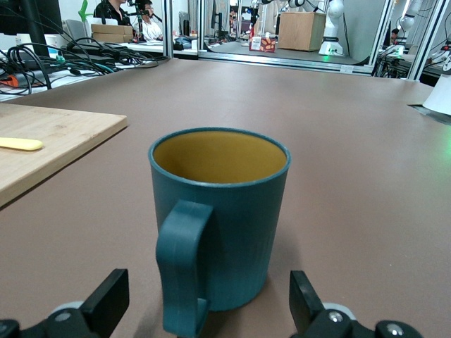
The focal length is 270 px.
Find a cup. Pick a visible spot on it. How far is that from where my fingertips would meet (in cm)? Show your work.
Where the fingertips would meet: at (210, 275), depth ≈ 16.4 cm
Cup: at (218, 177), depth ≈ 19.8 cm
Ahead = object depth - fingertip depth = 19.8 - 16.4 = 3.4 cm
Right of the fingertips ≈ 0.4 cm
Down from the fingertips ≈ -5.8 cm
Total distance = √(ahead² + right² + down²) = √(3.4² + 0.4² + (-5.8)²) = 6.7 cm
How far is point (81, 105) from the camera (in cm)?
54.8
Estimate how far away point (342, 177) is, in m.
0.338
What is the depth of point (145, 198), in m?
0.273
